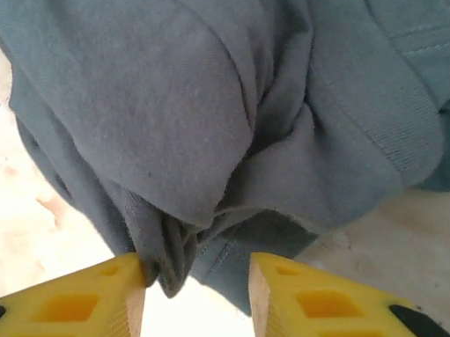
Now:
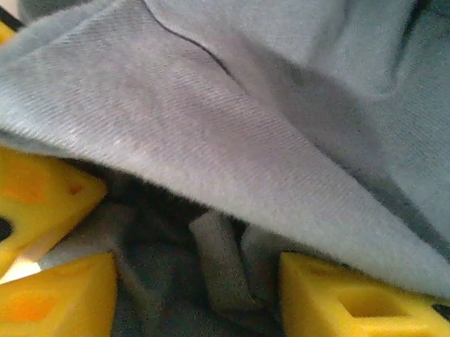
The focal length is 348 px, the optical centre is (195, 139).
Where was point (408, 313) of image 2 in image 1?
on the gripper
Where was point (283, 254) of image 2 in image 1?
on the gripper
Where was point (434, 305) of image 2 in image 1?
on the gripper
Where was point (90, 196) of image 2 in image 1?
on the gripper
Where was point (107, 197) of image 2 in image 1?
on the gripper
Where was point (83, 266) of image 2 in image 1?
on the gripper
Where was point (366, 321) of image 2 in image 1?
on the gripper
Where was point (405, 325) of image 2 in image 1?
on the gripper
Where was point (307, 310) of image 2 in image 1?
on the gripper
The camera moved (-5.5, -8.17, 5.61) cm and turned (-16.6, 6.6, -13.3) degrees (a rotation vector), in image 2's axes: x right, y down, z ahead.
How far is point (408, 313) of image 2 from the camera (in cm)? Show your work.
Same point in image 1: it moves with the camera, so can't triangulate
Depth by eye ~ 6.2 cm
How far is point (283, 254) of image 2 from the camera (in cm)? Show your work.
Same point in image 1: it moves with the camera, so can't triangulate
Depth by eye ~ 8.9 cm
